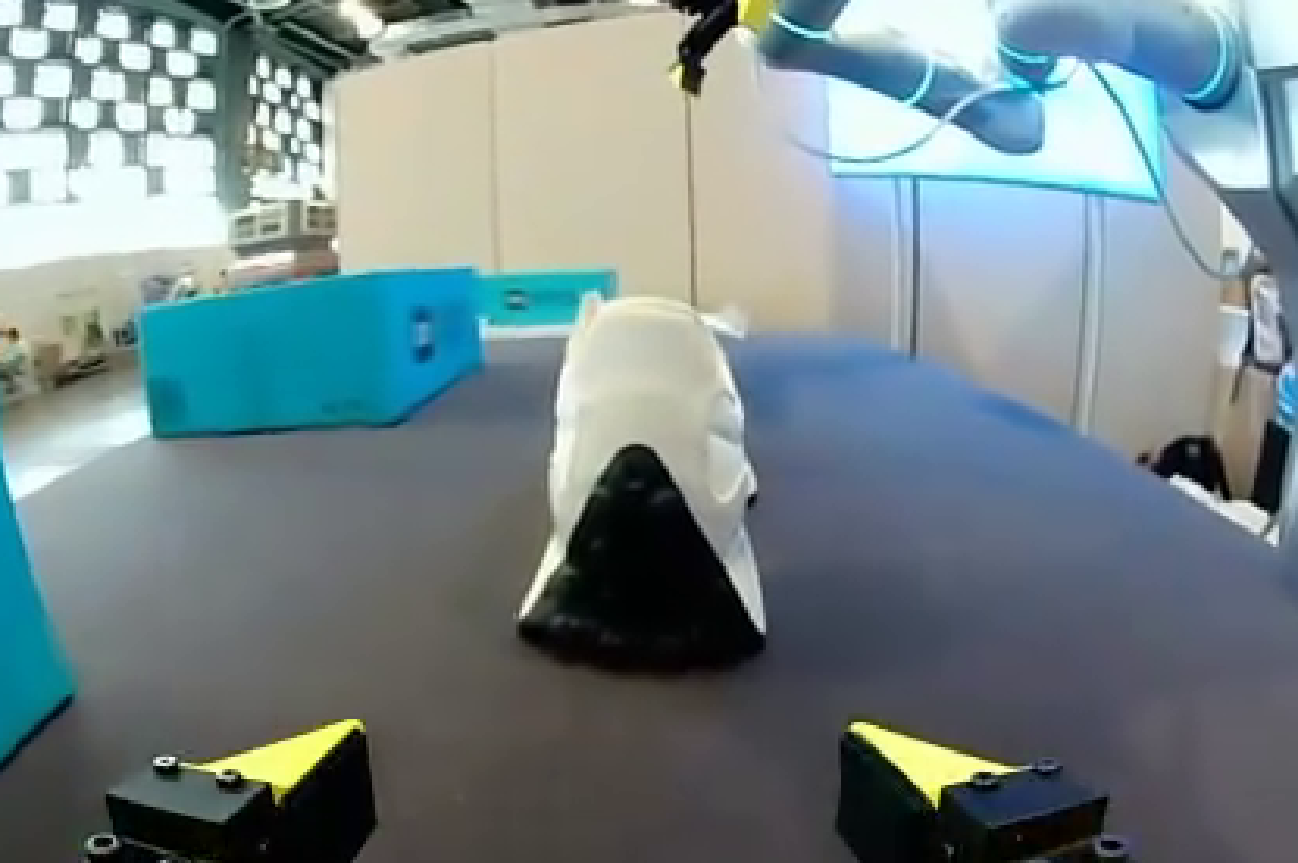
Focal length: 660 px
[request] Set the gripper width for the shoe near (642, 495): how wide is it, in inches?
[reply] Somewhere near 2.8 in.
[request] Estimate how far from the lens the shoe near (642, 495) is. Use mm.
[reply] 201 mm or so.
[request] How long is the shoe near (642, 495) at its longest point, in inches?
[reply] Around 4.8 in, longest side.
